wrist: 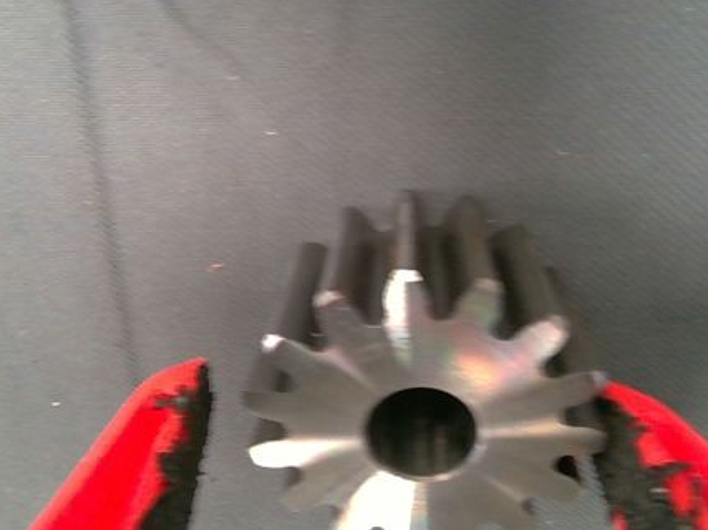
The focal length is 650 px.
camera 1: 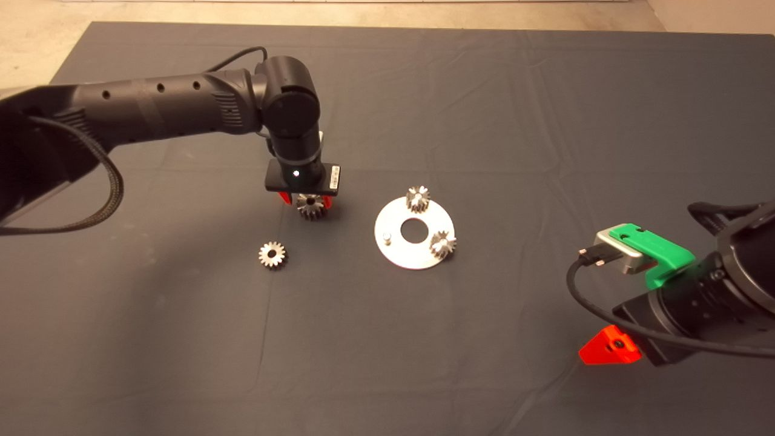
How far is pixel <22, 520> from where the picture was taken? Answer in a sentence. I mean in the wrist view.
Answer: Looking through the camera, pixel <22, 520> is about 14.8 cm away.
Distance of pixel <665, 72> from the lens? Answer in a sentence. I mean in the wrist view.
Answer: The distance from the camera to pixel <665, 72> is 9.4 cm.
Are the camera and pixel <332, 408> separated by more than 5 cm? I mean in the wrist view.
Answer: Yes
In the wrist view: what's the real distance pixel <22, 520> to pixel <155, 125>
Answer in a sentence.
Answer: The vector from pixel <22, 520> to pixel <155, 125> has a length of 10.4 cm.
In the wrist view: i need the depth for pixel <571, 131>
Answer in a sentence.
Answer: The z-distance from the camera to pixel <571, 131> is 9.8 cm.
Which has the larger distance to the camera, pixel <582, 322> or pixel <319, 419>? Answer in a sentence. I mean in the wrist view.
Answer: Depth comparison of pixel <582, 322> and pixel <319, 419>: the farther is pixel <582, 322>.
